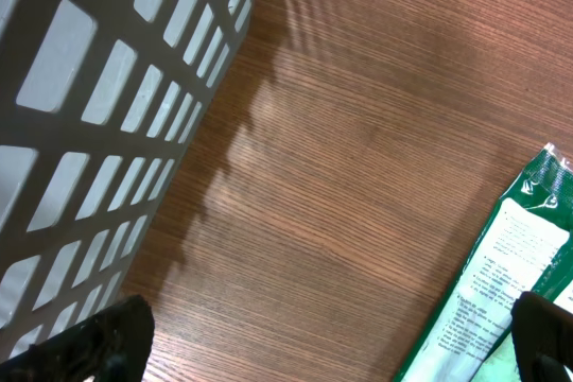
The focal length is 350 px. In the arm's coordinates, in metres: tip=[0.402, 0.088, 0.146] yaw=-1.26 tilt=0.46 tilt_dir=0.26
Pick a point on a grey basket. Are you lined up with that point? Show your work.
Grey basket: pixel (109, 67)
Going straight down, the gripper lands at: (325, 238)
Error right in the image ≈ -0.067 m
Error up in the image ≈ 0.070 m
Image right, in the arm's axes = (cos(yaw), sin(yaw)) = (cos(-1.26), sin(-1.26)) = (0.306, -0.952)
Image up, in the arm's axes = (-sin(yaw), cos(yaw)) = (0.952, 0.306)
Move = error right · image right + error up · image up = -0.067 · (0.306, -0.952) + 0.070 · (0.952, 0.306) = (0.046, 0.085) m
Goal = tip + move = (0.402, 0.088) + (0.046, 0.085) = (0.448, 0.173) m
Length of the move = √(0.046² + 0.085²) = 0.097 m
Lined up (within 0.02 m)? 0.097 ≥ 0.02, so no
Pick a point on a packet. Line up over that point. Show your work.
Packet: pixel (563, 247)
Going straight down, the gripper lands at: (325, 238)
Error right in the image ≈ 0.169 m
Error up in the image ≈ -0.004 m
Image right, in the arm's axes = (cos(yaw), sin(yaw)) = (cos(-1.26), sin(-1.26)) = (0.306, -0.952)
Image up, in the arm's axes = (-sin(yaw), cos(yaw)) = (0.952, 0.306)
Move = error right · image right + error up · image up = 0.169 · (0.306, -0.952) + (-0.004) · (0.952, 0.306) = (0.048, -0.162) m
Goal = tip + move = (0.402, 0.088) + (0.048, -0.162) = (0.450, -0.074) m
Length of the move = √(0.048² + (-0.162)²) = 0.169 m
Lined up already (within 0.02 m)? 0.169 ≥ 0.02, so no
